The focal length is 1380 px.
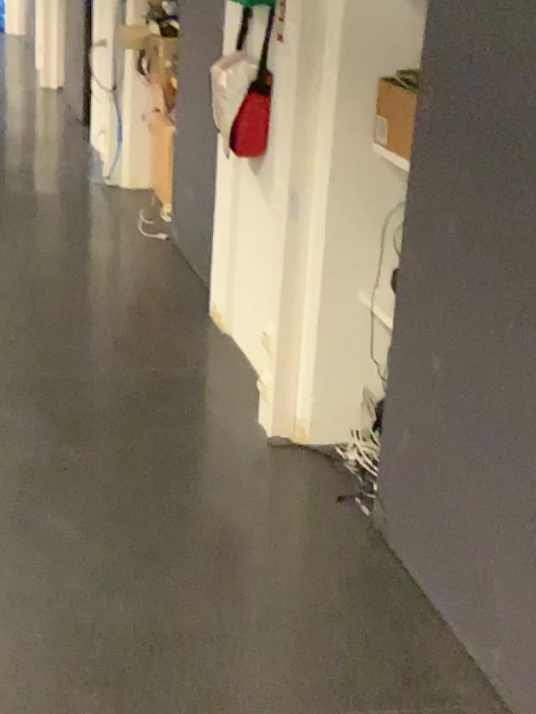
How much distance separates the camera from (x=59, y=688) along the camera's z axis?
264cm

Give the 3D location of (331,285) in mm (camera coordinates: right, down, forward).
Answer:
(168, -191, 3718)

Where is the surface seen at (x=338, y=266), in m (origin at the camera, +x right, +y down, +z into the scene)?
(0.18, -0.24, 3.69)

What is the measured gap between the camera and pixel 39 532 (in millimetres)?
3250

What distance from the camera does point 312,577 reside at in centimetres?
315

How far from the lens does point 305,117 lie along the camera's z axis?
12.4 feet

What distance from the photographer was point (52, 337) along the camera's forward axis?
451cm

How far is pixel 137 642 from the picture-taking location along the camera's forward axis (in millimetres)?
2828

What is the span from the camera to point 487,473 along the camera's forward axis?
275 centimetres

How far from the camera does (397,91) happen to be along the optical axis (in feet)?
10.5

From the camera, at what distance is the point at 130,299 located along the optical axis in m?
4.93
